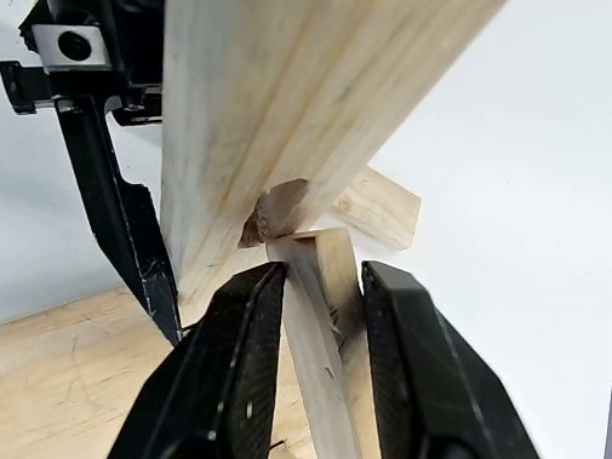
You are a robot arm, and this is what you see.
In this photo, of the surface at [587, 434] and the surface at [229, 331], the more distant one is the surface at [587, 434].
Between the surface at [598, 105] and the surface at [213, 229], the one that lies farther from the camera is the surface at [598, 105].
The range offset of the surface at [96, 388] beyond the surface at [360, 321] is 8.0cm.
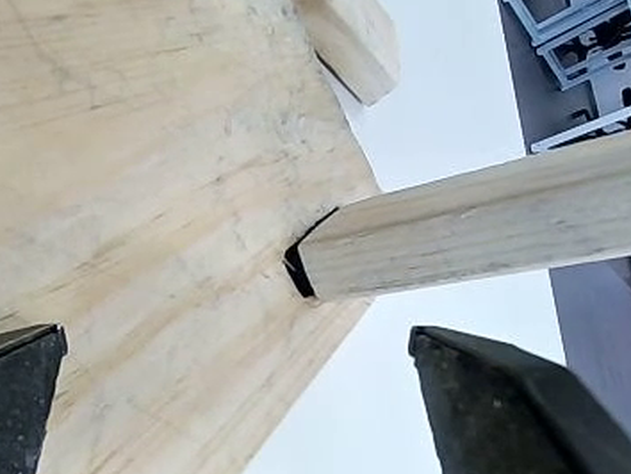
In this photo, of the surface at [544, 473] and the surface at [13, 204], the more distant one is the surface at [13, 204].
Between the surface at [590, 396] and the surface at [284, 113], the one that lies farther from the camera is the surface at [284, 113].
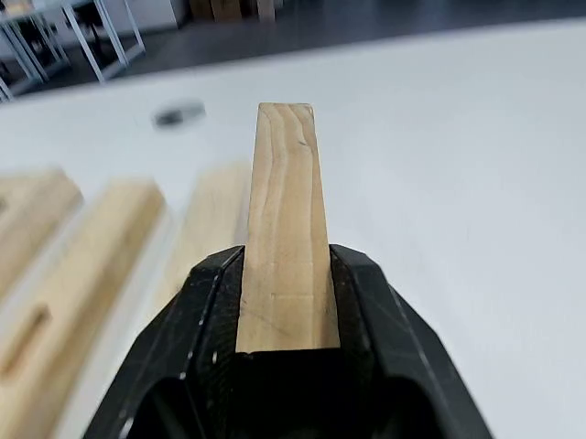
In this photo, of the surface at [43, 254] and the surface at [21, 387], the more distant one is the surface at [43, 254].
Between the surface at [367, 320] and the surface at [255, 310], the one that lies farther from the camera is the surface at [255, 310].
